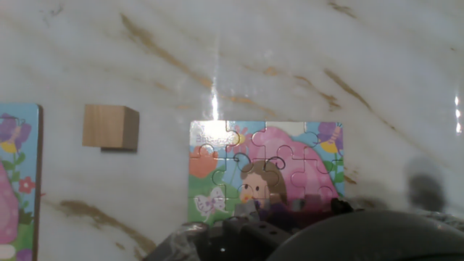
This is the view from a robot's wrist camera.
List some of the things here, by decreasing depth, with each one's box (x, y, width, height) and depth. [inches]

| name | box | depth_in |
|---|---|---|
| colorful puzzle board | [0, 104, 41, 157] | 10.3 |
| jigsaw puzzle | [188, 120, 156, 104] | 10.1 |
| wooden cube | [83, 104, 56, 47] | 9.2 |

